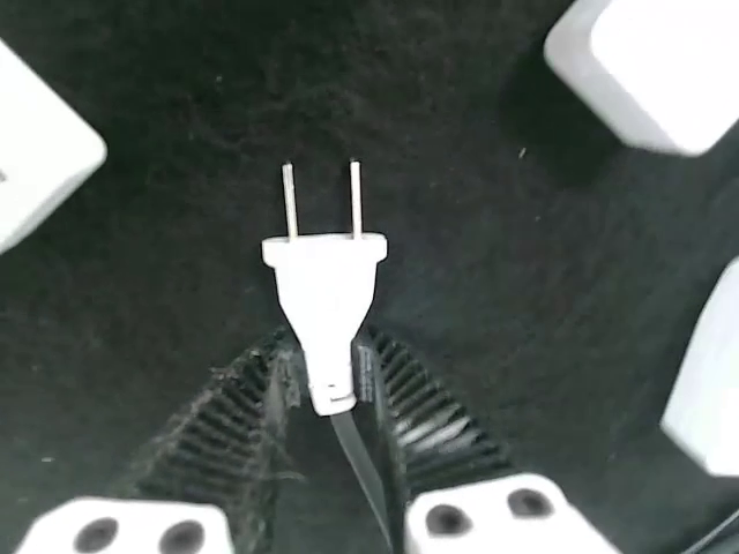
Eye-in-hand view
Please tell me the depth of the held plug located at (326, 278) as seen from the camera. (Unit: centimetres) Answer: Approx. 10.5 centimetres
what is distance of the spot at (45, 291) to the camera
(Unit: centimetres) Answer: Approx. 11.1 centimetres
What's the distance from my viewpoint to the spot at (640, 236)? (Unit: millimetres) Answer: Approx. 115 millimetres
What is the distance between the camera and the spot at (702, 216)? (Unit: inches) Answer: Approx. 4.5 inches
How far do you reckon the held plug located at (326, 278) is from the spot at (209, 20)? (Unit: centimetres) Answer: Approx. 5.1 centimetres
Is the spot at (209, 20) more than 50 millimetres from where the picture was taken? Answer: Yes
